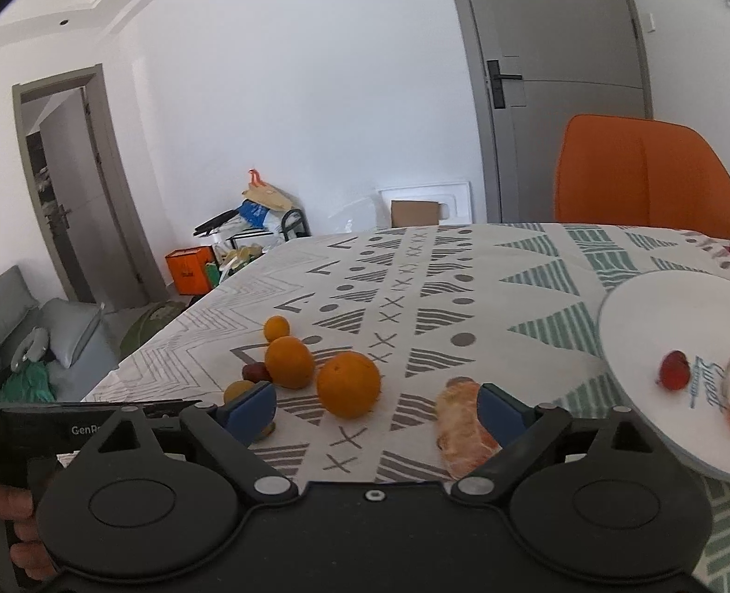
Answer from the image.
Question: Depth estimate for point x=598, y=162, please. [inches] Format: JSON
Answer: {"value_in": 21.3}

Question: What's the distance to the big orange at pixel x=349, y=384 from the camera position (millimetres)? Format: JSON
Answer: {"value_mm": 203}

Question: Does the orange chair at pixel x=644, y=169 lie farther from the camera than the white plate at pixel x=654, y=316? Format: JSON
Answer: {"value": true}

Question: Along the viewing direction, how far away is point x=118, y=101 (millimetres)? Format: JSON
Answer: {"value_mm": 1763}

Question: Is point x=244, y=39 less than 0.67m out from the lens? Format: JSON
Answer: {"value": false}

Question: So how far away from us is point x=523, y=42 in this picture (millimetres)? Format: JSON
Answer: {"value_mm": 1119}

